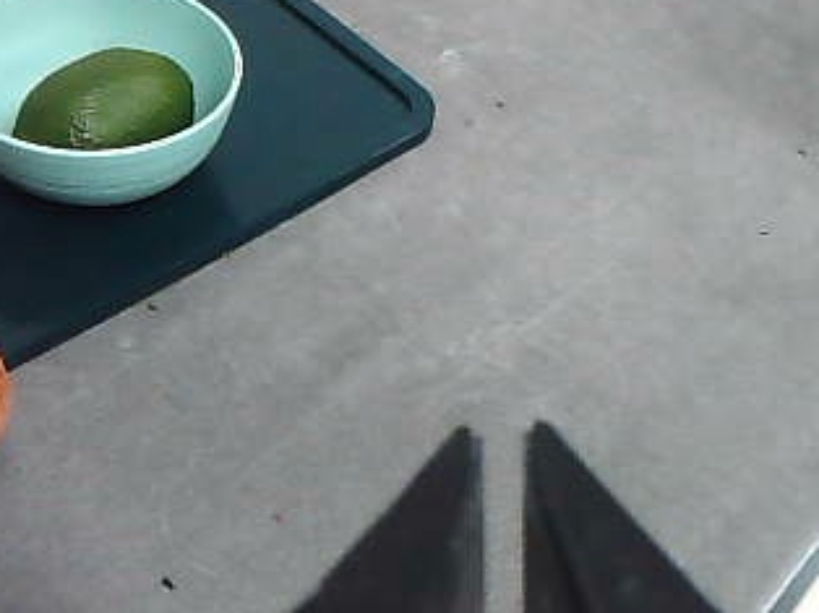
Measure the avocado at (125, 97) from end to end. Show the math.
Physical size ≈ 6.9 cm
Endpoints: (27, 97), (191, 97)
Size in the image = 191 - 27 = 164 px
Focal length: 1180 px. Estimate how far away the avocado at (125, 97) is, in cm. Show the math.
Depth = focal length · physical size / size in the image = 1180 · 6.9 / 164 = 49.6 cm
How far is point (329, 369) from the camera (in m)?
0.488
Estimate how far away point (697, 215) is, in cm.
59.7
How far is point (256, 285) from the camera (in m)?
0.513
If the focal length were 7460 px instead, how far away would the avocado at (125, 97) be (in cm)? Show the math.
Depth = focal length · physical size / size in the image = 7460 · 6.9 / 164 = 313.9 cm
